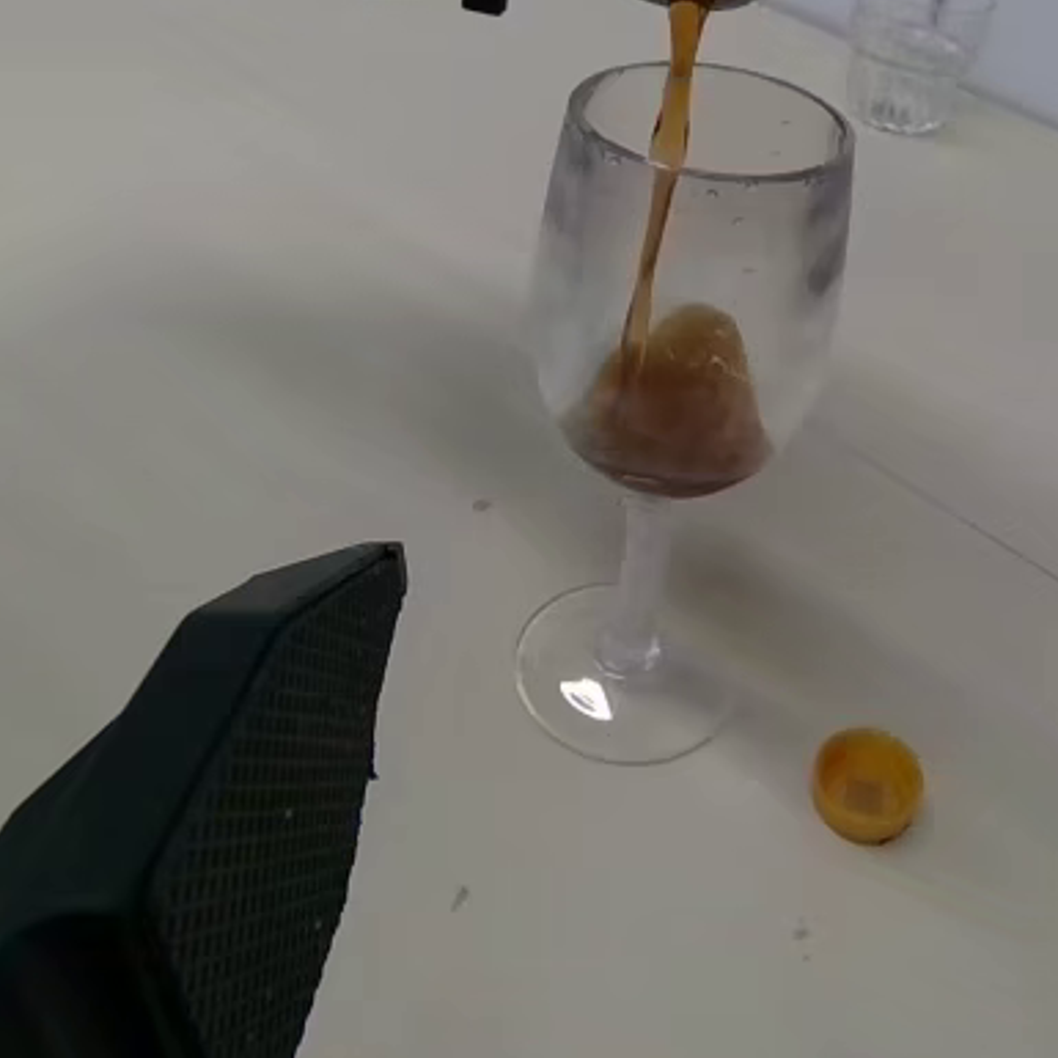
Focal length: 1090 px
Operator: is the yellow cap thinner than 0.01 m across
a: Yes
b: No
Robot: b
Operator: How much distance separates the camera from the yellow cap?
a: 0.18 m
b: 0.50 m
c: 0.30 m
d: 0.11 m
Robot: c
